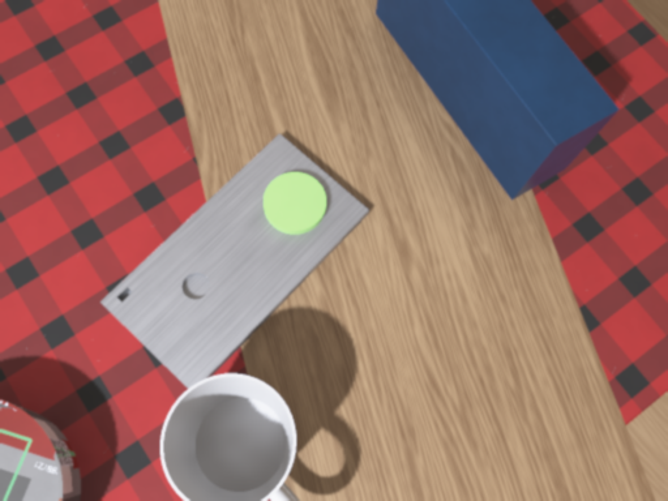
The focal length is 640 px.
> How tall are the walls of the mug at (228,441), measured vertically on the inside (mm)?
73 millimeters
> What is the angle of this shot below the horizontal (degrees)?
72°
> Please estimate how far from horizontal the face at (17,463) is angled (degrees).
0°
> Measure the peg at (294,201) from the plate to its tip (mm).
8 millimeters
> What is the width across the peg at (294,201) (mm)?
48 millimeters
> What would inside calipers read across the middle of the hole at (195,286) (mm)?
20 millimeters
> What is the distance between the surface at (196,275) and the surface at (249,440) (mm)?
127 millimeters
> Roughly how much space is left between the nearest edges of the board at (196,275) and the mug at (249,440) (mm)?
15 millimeters
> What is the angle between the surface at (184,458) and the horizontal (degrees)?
83°
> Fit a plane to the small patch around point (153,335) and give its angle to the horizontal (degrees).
0°
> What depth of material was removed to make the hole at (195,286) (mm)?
5 millimeters
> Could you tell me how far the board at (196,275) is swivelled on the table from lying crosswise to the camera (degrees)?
48°
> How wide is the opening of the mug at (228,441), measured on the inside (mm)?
76 millimeters
